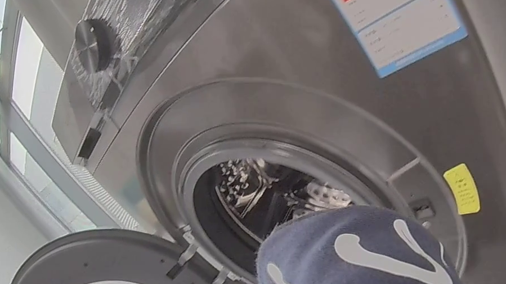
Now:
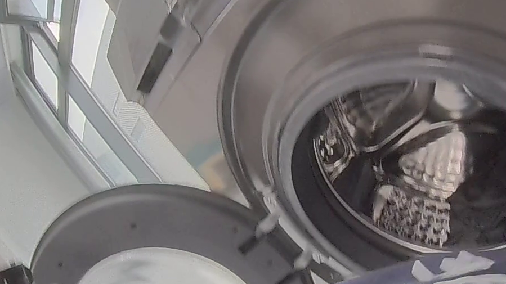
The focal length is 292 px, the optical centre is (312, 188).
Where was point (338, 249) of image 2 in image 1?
[244, 269]
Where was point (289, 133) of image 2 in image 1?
[187, 191]
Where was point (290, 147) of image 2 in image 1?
[190, 200]
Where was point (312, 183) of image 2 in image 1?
[218, 220]
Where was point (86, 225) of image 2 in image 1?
[49, 267]
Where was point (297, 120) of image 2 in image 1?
[190, 183]
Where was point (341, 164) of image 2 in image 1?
[256, 194]
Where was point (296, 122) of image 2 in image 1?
[189, 184]
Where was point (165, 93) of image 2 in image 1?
[100, 160]
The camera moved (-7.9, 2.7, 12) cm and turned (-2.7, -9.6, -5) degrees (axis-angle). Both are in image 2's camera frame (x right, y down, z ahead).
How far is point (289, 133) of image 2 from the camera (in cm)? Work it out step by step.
Match in image 1: (187, 191)
Lens distortion: too large to triangulate
Estimated depth ≈ 27.6 cm
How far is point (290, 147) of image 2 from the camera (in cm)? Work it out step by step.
Match in image 1: (190, 200)
Lens distortion: too large to triangulate
Estimated depth ≈ 29.0 cm
